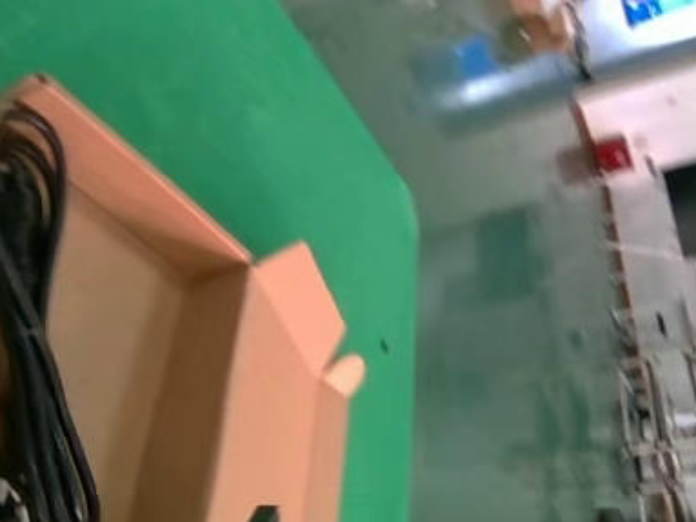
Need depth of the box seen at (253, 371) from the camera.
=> 0.53 m
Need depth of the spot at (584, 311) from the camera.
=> 5.18 m
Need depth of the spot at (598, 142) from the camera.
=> 6.14 m
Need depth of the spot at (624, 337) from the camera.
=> 5.43 m
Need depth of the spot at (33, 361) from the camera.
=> 0.38 m
